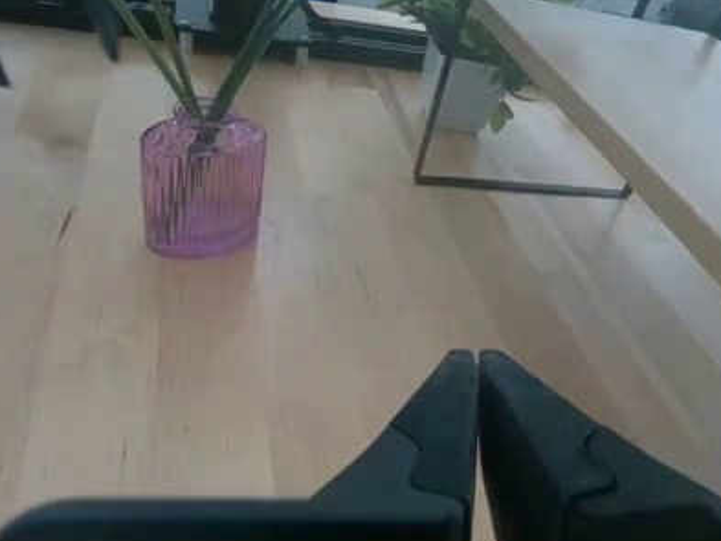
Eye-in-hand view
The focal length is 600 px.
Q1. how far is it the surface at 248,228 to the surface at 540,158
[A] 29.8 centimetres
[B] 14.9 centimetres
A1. A

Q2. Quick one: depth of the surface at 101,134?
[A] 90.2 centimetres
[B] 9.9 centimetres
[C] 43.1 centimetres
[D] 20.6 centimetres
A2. C

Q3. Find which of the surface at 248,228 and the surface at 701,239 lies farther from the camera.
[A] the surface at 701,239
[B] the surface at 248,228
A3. B

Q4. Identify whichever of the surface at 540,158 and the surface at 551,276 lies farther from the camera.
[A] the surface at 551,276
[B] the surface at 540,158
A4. B

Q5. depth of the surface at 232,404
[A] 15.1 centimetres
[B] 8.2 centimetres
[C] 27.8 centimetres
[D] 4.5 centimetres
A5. C

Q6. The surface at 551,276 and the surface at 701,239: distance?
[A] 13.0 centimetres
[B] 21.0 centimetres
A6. B

